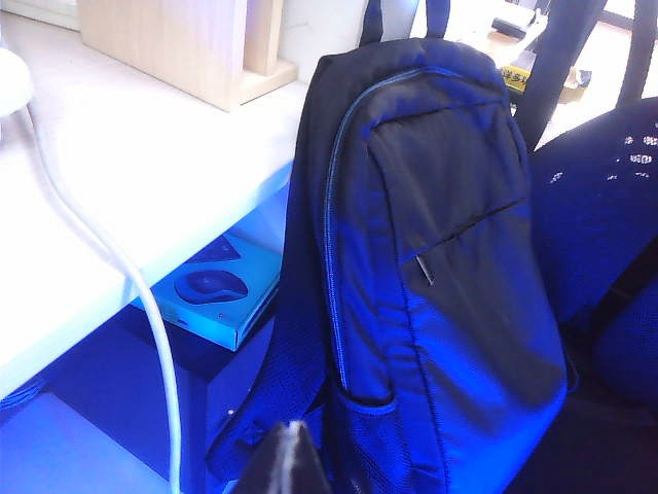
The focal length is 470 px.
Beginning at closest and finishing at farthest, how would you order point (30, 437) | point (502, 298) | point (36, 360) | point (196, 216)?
point (36, 360), point (196, 216), point (502, 298), point (30, 437)

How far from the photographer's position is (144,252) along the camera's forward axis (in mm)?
302

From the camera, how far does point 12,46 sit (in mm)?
447

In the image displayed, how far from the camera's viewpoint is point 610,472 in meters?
0.554

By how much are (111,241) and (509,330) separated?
0.375 metres

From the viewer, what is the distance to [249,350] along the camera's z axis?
0.638 m

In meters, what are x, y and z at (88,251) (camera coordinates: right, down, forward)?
(-0.154, 0.002, 0.291)

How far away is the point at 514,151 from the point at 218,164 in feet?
1.054

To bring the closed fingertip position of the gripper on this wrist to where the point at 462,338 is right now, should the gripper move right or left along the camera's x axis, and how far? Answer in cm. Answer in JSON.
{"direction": "right", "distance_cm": 12.0}

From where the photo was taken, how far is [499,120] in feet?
1.664

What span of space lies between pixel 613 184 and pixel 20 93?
1.917ft

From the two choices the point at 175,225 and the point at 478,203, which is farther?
the point at 478,203

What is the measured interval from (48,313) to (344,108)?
0.788 ft

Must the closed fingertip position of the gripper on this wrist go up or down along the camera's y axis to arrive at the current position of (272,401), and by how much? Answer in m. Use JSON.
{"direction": "down", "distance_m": 0.096}

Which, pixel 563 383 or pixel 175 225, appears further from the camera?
pixel 563 383

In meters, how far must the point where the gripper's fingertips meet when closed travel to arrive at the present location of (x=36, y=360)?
0.213

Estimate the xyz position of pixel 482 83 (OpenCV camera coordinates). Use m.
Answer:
(0.152, -0.173, 0.493)

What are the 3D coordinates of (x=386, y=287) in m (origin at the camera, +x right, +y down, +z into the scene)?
(0.038, 0.031, 0.368)

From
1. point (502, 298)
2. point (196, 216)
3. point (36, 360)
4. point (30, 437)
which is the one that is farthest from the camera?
point (30, 437)

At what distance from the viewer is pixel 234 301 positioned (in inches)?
24.88

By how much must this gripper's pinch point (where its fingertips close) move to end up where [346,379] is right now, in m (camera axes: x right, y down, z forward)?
(0.017, 0.068, 0.282)

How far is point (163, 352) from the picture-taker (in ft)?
0.966

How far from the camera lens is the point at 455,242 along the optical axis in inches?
17.72

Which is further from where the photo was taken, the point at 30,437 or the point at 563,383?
the point at 30,437

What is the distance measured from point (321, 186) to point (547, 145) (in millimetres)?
357

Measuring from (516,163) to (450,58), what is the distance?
0.139 meters

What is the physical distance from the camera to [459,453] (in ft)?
1.340
